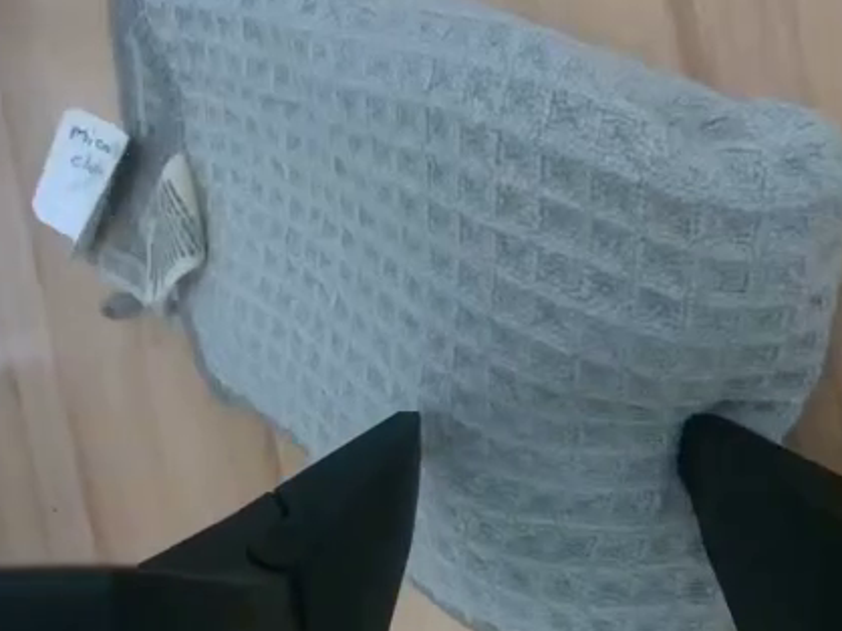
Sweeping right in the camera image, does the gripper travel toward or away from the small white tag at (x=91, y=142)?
away from
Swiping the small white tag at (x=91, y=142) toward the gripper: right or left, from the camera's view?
right
